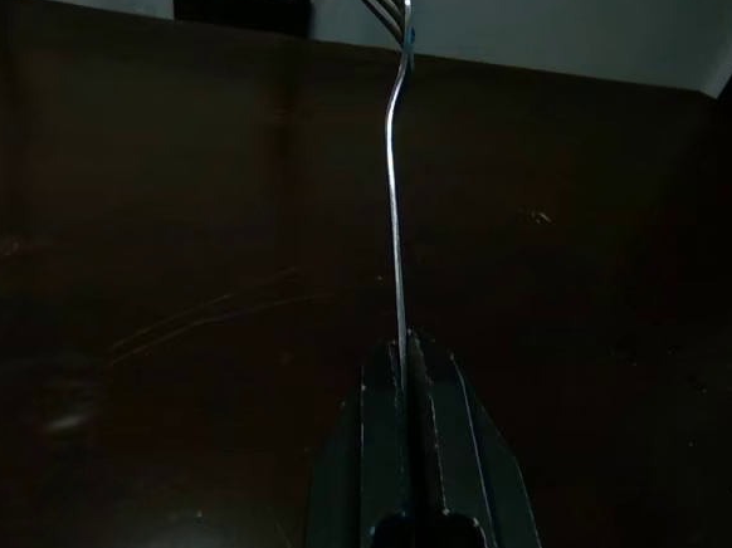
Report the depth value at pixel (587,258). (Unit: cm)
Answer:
34.3 centimetres
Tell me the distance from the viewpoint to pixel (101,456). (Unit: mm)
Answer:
173 millimetres
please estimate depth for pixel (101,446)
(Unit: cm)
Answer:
17.6 centimetres
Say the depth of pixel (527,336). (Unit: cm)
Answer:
26.6 centimetres
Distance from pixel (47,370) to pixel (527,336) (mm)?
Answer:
221 millimetres
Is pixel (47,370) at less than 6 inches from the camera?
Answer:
no
